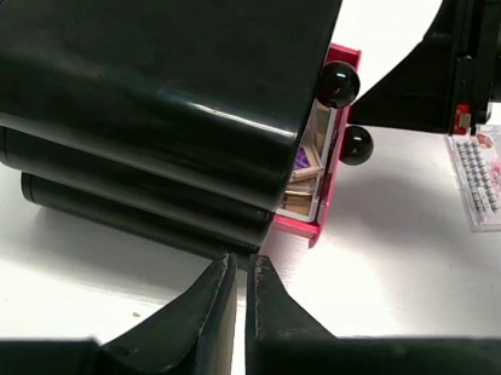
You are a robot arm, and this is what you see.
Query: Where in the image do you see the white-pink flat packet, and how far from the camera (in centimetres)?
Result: 490,177, 48.9 centimeters
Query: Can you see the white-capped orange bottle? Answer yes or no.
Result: no
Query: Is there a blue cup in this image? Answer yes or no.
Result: no
